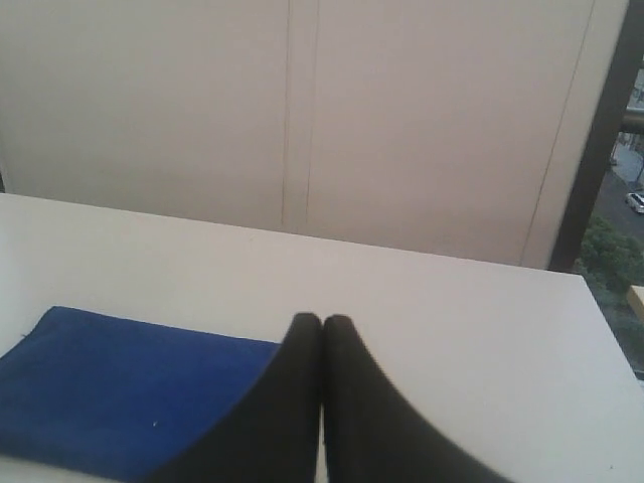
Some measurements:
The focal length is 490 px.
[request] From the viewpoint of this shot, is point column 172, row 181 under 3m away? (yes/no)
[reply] yes
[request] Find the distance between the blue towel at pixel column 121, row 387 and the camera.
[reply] about 0.494m
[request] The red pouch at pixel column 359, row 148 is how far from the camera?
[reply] There isn't a red pouch in this view.
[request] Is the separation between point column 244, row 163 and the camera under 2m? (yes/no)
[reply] yes
